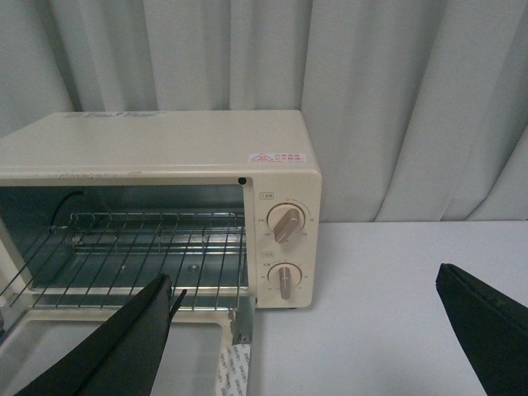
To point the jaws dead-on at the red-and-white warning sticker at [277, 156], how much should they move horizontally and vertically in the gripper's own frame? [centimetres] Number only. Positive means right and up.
0.4, -5.1
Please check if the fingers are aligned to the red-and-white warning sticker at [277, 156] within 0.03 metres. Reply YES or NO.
NO
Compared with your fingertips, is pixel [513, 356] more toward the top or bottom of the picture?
bottom
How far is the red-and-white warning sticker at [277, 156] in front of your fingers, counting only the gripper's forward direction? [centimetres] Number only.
22.1
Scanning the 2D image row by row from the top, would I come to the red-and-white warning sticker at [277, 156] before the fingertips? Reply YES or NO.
YES
